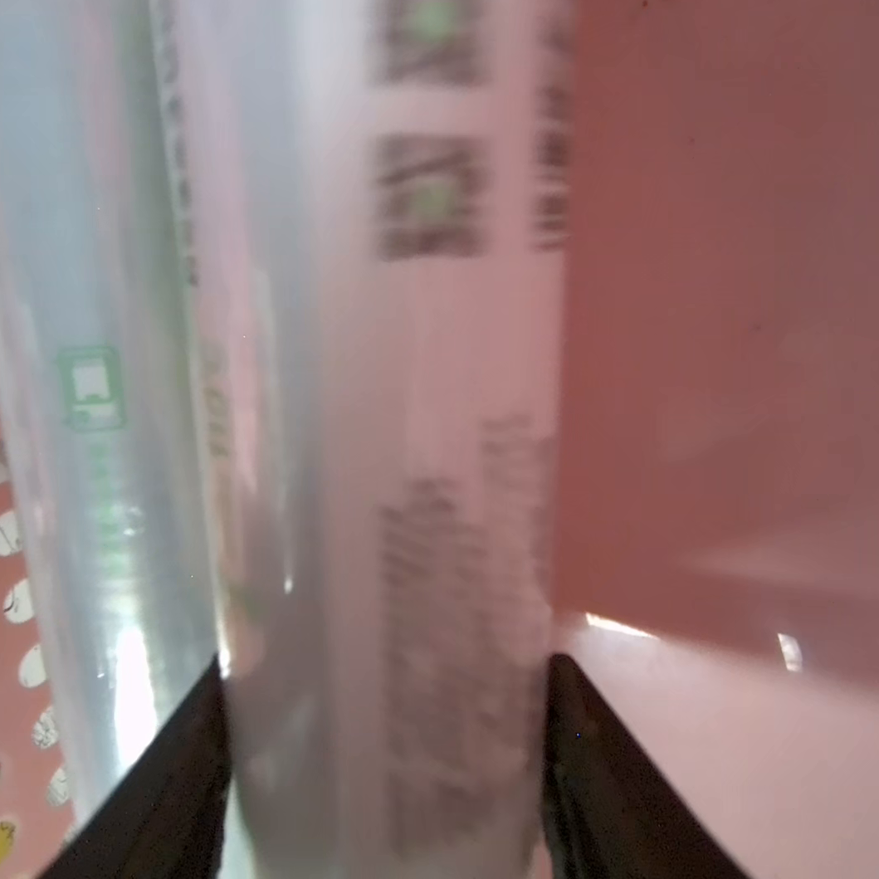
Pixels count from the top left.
Work out how far the gripper fingertips are from the pink basket at pixel (856, 228). Answer in a sentence.
The pink basket at pixel (856, 228) is 9.7 centimetres away.
